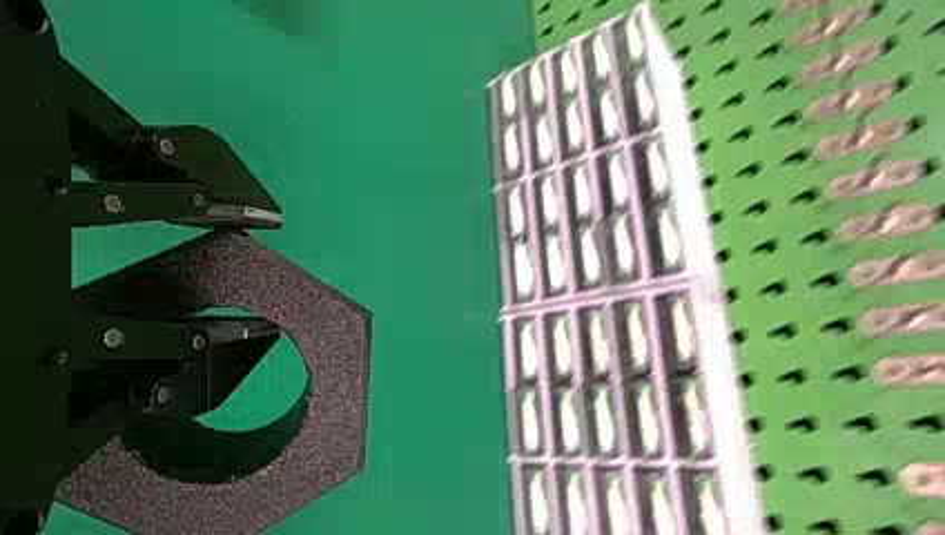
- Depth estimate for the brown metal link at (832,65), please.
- ~0.553 meters
